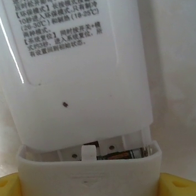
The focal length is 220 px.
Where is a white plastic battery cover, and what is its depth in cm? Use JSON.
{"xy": [88, 189], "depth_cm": 8.2}
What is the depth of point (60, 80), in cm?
7.5
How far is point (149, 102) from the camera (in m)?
0.089
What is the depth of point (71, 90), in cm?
7.7
